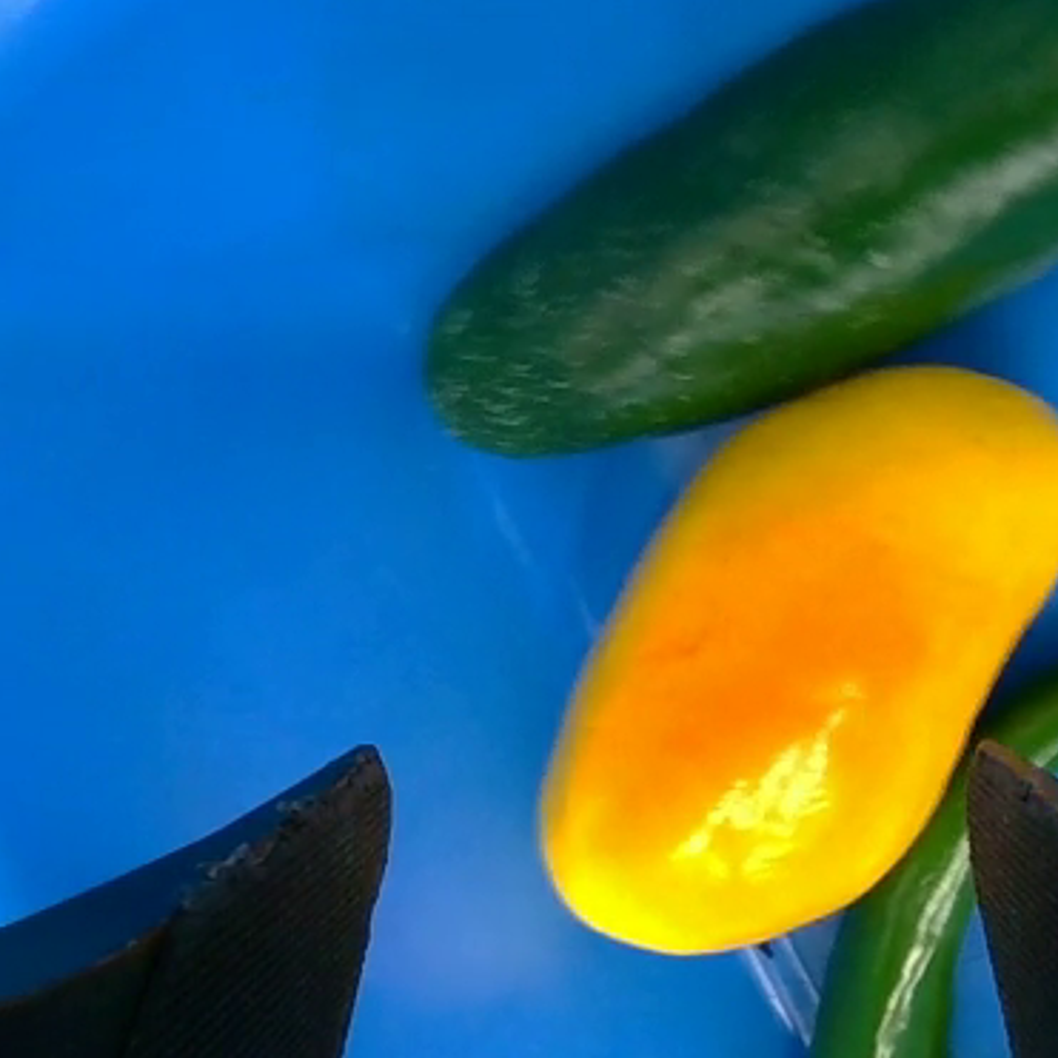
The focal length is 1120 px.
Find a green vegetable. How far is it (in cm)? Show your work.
Position in the image: (979, 118)
Opposite edges: (850, 16), (998, 293)
Size in pixels = √((998 − 850)² + (293 − 16)²) = 314 px
Physical size ≈ 4.4 cm
Depth = focal length × physical size / size in pixels = 1120 × 4.4 / 314 = 15.7 cm
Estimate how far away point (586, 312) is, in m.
0.174
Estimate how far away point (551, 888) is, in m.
0.218
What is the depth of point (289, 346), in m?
0.175
